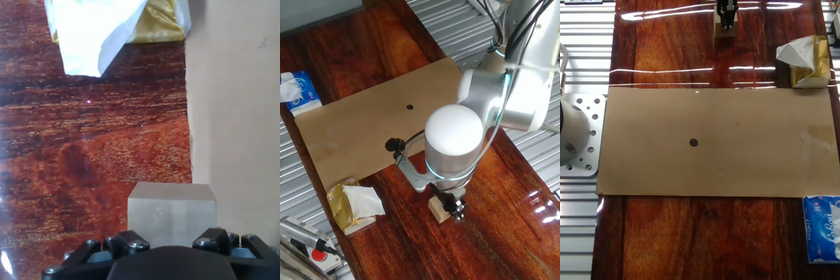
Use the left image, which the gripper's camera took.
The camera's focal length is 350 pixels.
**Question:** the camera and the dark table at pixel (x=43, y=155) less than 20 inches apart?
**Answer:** yep

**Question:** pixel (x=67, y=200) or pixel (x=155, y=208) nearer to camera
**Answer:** pixel (x=155, y=208)

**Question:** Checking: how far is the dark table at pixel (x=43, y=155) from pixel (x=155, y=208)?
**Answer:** 9.4 inches

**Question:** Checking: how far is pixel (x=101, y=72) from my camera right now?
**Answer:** 14.2 inches

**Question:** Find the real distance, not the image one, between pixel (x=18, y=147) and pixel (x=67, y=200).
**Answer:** 3.0 inches

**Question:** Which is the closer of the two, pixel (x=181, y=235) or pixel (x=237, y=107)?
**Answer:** pixel (x=181, y=235)

